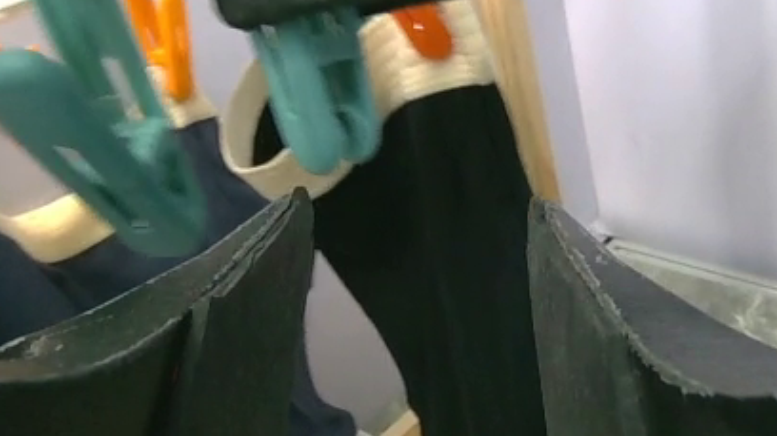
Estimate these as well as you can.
In the direction the gripper is pointing, how far off is the teal clip at <313, 90> (centimetres)? Number only. 1.6
How far is the teal clip at <313, 90> displaced sideways from the gripper fingers (centimetres)? Number only. Count right as positive. -2.0
